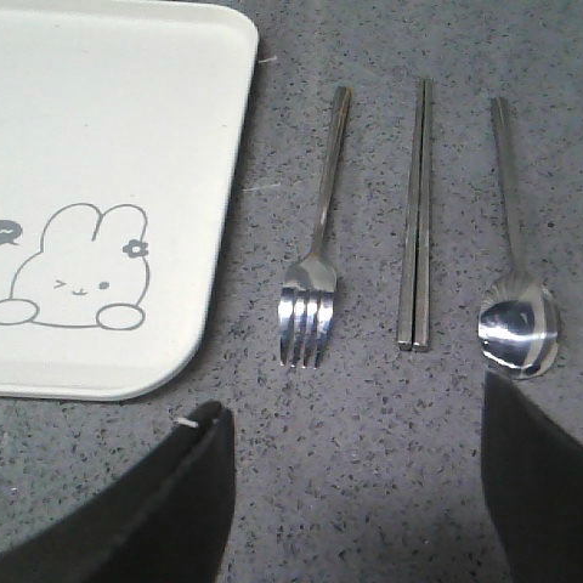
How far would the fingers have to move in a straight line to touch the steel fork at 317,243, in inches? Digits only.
7.1
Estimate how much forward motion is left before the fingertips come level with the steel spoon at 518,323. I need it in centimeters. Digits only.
14.7
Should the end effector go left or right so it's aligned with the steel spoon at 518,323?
right
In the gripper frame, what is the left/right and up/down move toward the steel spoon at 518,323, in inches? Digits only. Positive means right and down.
(2.8, 1.7)
